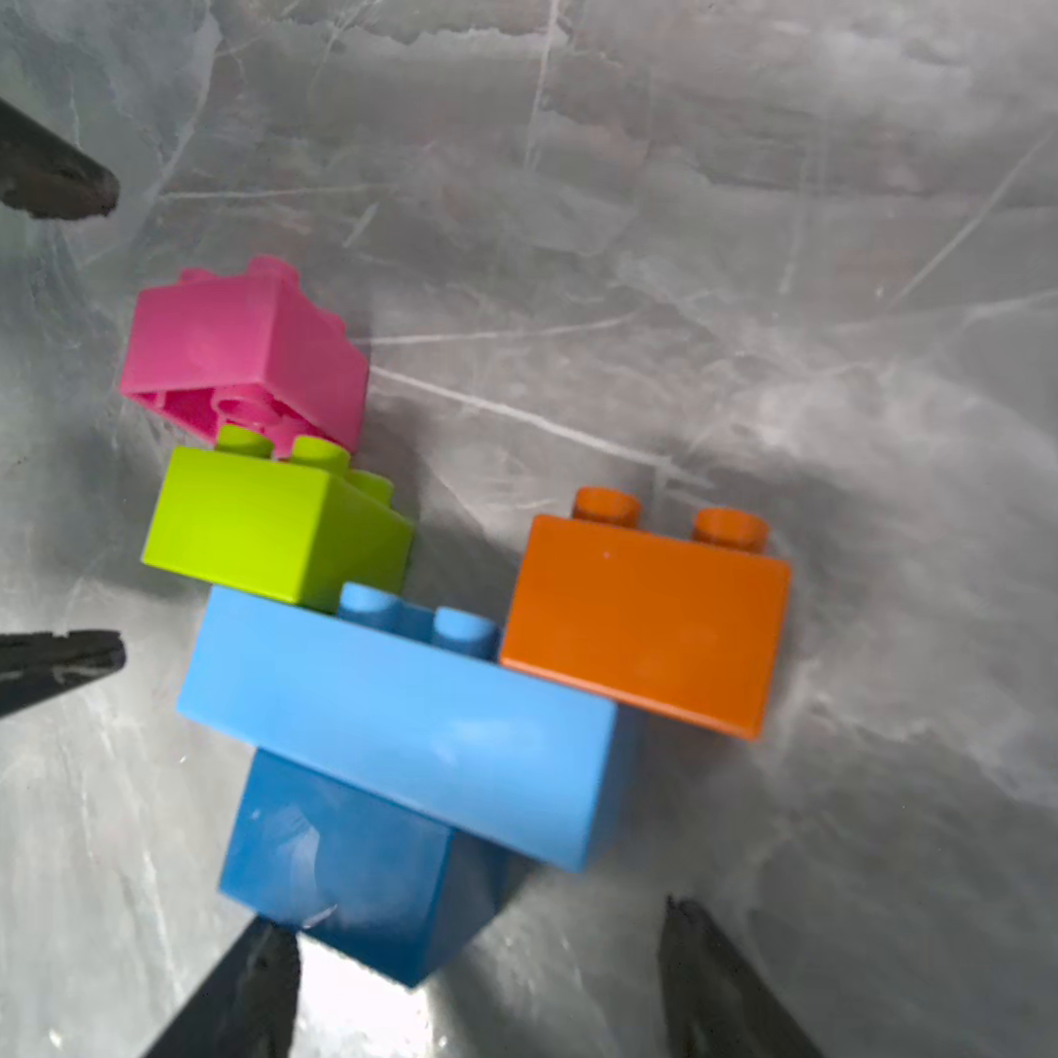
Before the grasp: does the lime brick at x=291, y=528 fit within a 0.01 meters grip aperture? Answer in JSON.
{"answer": false}
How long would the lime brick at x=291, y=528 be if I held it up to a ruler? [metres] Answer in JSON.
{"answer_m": 0.040}
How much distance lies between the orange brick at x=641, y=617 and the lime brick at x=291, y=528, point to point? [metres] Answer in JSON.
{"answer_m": 0.048}
